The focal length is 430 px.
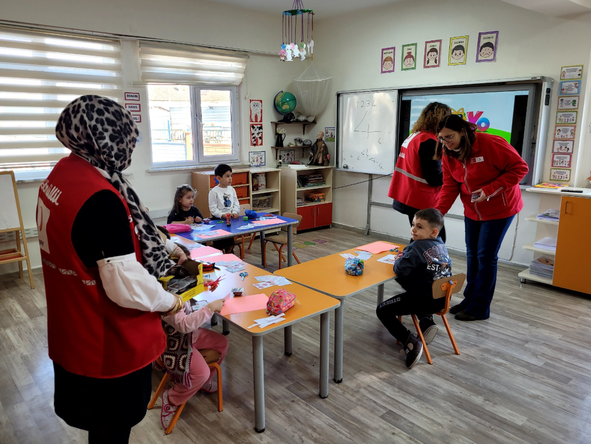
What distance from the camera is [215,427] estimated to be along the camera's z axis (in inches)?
90.7

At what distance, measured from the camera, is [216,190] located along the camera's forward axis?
458 cm

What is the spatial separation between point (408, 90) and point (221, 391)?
14.4 ft

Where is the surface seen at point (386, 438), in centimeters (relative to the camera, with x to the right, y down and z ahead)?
(47, 111, 221)

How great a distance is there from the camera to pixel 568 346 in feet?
10.3

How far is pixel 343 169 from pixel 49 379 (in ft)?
15.3

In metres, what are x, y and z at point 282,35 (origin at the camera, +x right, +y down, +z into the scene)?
(-0.20, -2.72, 6.31)

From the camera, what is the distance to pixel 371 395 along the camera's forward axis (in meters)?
2.58

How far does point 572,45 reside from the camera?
163 inches

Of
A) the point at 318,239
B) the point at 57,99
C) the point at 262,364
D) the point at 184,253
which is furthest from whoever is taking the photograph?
the point at 318,239

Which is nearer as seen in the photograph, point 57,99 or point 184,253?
point 184,253

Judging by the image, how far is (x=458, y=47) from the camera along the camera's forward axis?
4.96m

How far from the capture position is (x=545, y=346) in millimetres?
3156

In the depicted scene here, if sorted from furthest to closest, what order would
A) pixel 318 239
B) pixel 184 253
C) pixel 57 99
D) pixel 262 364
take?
pixel 318 239, pixel 57 99, pixel 262 364, pixel 184 253

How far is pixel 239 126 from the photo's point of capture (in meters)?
6.19

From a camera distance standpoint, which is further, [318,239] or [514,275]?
[318,239]

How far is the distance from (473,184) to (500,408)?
1633mm

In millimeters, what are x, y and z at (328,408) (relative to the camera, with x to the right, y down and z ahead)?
(188, 1058, 2449)

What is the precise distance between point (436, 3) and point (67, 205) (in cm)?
513

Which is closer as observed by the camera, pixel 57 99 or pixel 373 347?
pixel 373 347

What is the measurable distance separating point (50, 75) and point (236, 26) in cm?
244

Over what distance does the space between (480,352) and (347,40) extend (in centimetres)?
469

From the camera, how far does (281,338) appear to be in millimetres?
3280
